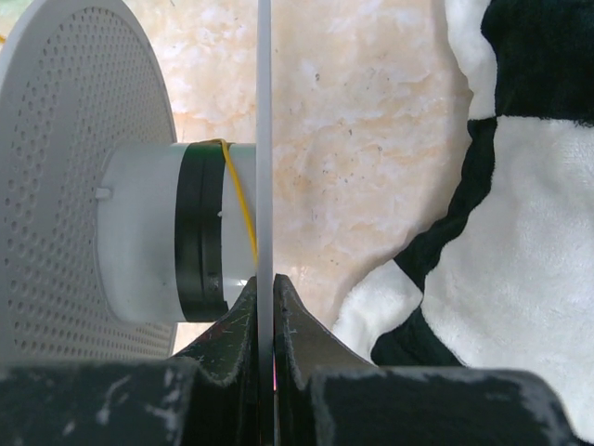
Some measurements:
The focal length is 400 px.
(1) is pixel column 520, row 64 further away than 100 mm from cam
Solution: yes
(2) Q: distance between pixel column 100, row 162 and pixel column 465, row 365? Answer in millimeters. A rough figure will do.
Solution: 221 mm
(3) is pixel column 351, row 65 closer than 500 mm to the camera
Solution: yes
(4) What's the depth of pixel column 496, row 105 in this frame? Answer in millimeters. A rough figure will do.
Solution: 266 mm
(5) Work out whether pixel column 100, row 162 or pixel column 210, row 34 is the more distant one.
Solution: pixel column 210, row 34
